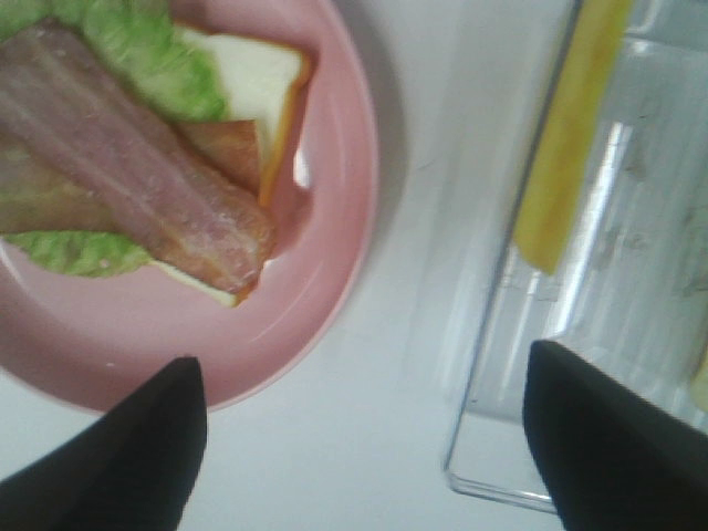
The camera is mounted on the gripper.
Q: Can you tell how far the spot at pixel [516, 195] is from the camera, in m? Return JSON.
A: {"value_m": 0.242}
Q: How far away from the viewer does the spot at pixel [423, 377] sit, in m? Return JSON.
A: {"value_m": 0.264}
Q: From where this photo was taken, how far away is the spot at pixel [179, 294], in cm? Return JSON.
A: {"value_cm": 26.0}
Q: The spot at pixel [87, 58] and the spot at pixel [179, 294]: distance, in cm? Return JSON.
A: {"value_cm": 10.7}
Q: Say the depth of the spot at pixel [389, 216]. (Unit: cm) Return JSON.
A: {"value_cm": 24.9}
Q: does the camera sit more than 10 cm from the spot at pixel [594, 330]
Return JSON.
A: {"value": true}
